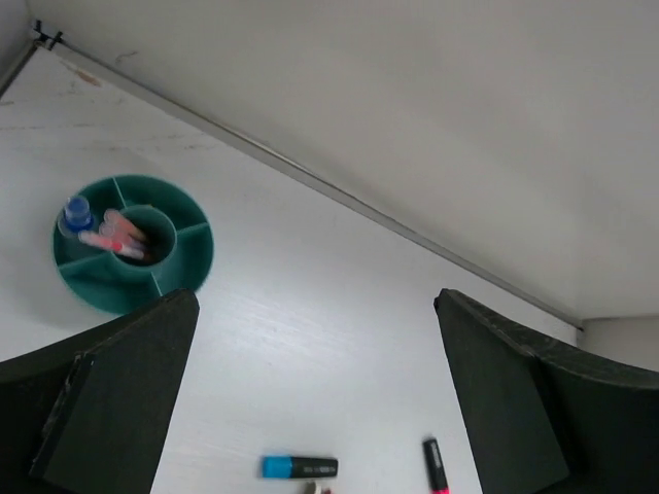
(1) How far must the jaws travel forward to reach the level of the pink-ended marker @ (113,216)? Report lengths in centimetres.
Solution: 16.8
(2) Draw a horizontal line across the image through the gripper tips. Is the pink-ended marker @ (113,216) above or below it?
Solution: above
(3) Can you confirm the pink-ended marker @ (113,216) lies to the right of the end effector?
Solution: no
